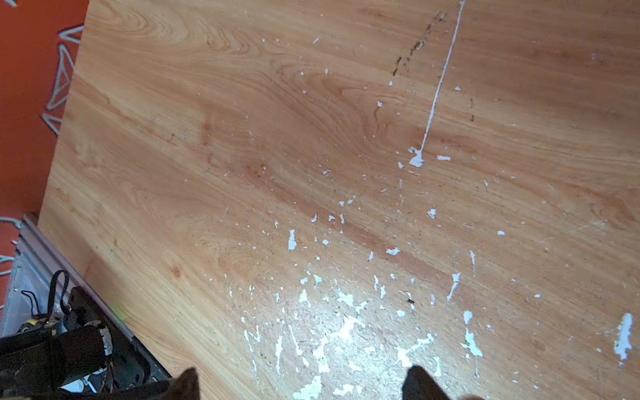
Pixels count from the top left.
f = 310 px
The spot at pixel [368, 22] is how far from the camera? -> 29 centimeters
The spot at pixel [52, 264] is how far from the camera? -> 51 centimeters
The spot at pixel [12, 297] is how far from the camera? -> 58 centimeters
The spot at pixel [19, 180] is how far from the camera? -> 54 centimeters
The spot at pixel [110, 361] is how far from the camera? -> 42 centimeters
